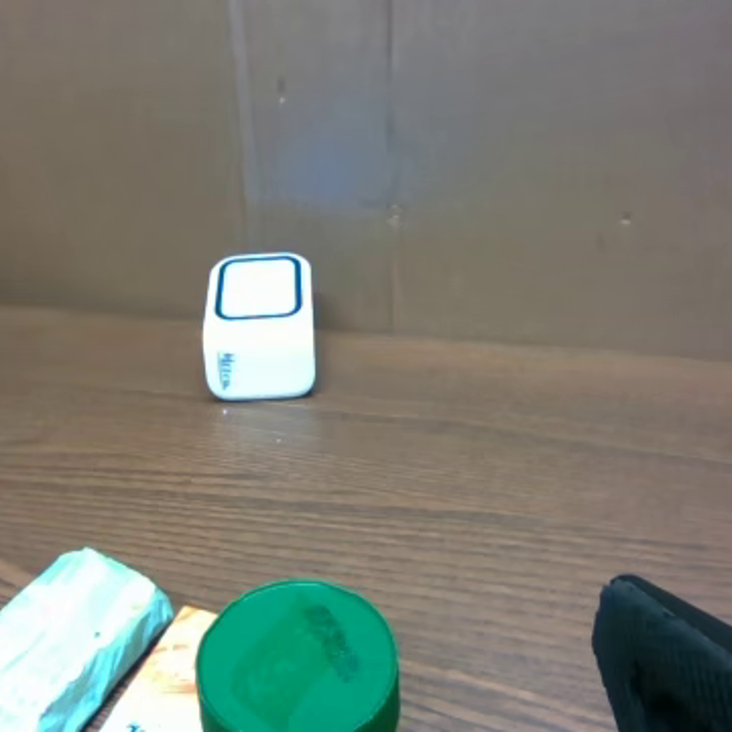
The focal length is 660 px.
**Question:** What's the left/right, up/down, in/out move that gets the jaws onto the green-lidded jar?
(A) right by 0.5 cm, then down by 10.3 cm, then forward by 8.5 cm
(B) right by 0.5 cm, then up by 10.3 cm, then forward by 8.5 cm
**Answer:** A

